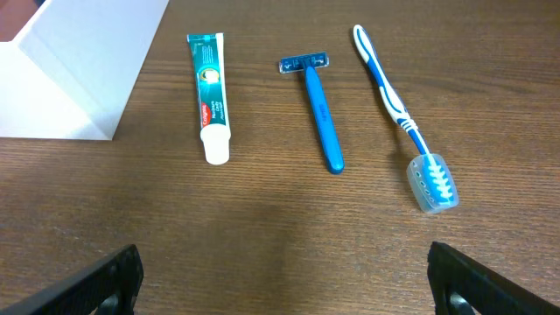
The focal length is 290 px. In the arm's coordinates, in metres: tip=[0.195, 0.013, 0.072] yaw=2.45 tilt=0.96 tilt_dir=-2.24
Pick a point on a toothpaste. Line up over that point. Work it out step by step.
Toothpaste: pixel (210, 96)
Where the gripper would land: (283, 287)
Error right in the picture ~ -0.056 m
Error up in the picture ~ 0.133 m
Picture right, in the arm's axes = (cos(yaw), sin(yaw)) = (cos(2.45), sin(2.45)) = (-0.770, 0.638)
Picture up, in the arm's axes = (-sin(yaw), cos(yaw)) = (-0.638, -0.770)
Move = error right * picture right + error up * picture up = -0.056 * (-0.770, 0.638) + 0.133 * (-0.638, -0.770) = (-0.042, -0.138) m
Goal = tip + move = (0.195, 0.013) + (-0.042, -0.138) = (0.153, -0.125) m
Length of the move = sqrt((-0.042)**2 + (-0.138)**2) = 0.144 m
Lined up before moving (within 0.02 m)? 0.144 >= 0.02, so no
